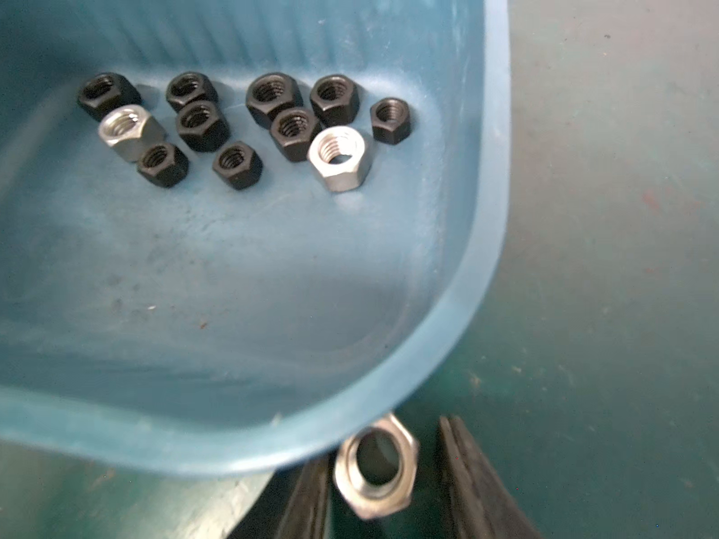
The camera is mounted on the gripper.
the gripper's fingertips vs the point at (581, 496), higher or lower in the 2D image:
higher
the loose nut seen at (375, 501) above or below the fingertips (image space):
below
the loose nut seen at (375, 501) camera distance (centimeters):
8.3
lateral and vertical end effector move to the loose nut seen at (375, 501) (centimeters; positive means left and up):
(0.0, -0.4)
